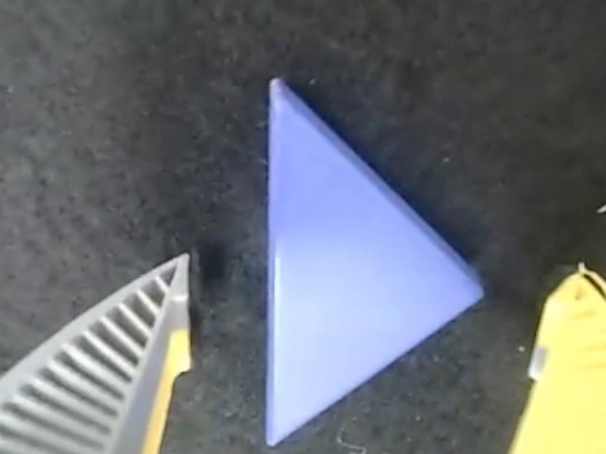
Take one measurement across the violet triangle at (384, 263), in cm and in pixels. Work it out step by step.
True size ≈ 3.3 cm
Edges: (268, 262), (467, 264)
Size in pixels = √((467 − 268)² + (264 − 262)²) = 199 px
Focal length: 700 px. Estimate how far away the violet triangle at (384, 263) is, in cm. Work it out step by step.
Distance = focal length × true size / size in pixels = 700 × 3.3 / 199 = 11.6 cm
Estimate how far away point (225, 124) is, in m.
0.110
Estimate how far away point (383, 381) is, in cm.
12.7
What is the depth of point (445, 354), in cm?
12.4
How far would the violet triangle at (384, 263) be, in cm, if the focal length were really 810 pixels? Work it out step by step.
Distance = focal length × true size / size in pixels = 810 × 3.3 / 199 = 13.4 cm
